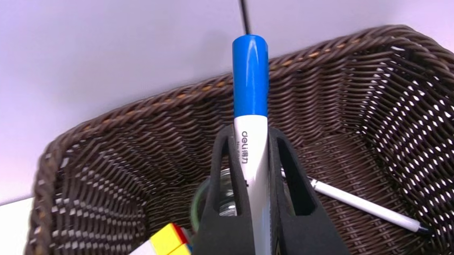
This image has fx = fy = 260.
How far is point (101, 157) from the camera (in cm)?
21.5
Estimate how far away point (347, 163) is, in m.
0.245
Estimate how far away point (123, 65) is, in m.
0.177
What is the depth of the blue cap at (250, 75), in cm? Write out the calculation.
Actual size: about 3.6 cm
Edges: (250, 34), (251, 114)
Size in pixels = sqrt((251 - 250)^2 + (114 - 34)^2) = 80 px
Distance = focal length * actual size / size in pixels = 260 * 3.6 / 80 = 11.7 cm
